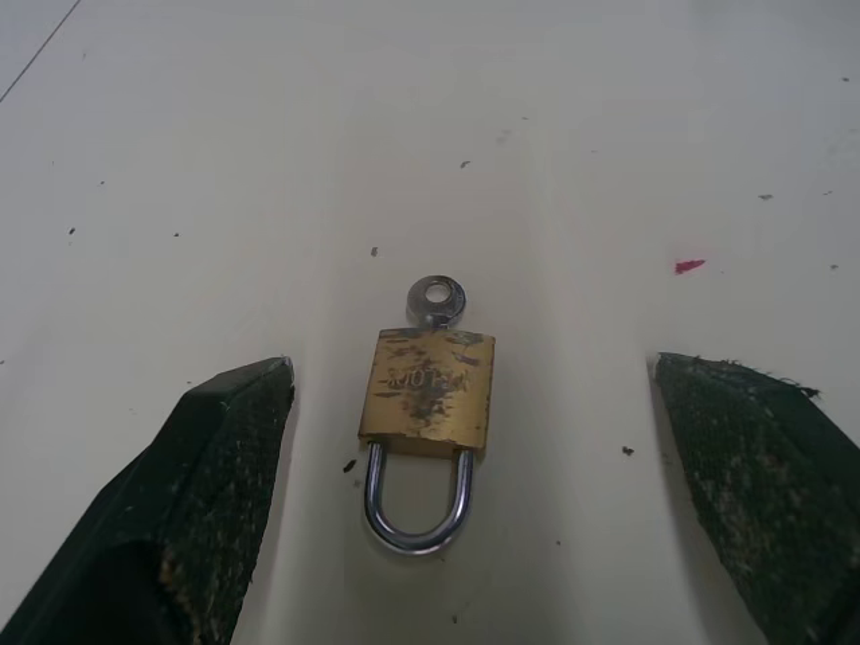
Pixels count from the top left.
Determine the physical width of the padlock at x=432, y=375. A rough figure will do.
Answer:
2 cm
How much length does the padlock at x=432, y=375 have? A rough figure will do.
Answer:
6 cm
